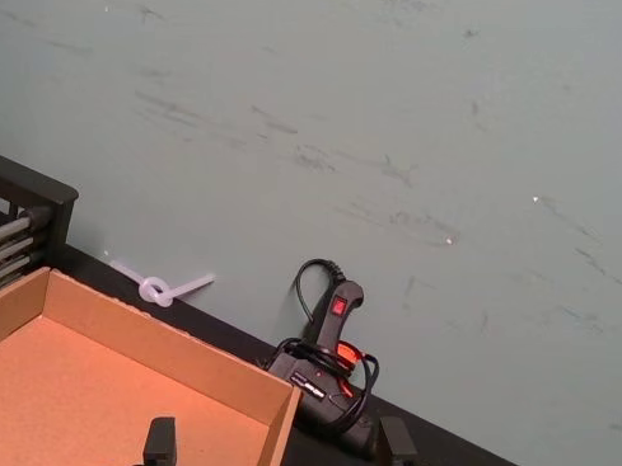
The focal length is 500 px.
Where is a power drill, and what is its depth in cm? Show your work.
Pixel: (317, 363)
Edge pixels: (320, 434), (326, 260)
Size in pixels = √((326 - 320)² + (434 - 260)²) = 174 px
Physical size ≈ 13.4 cm
Depth = focal length × physical size / size in pixels = 500 × 13.4 / 174 = 38.5 cm
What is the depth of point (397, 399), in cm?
43.0
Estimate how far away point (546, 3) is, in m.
0.302
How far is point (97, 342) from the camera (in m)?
0.367
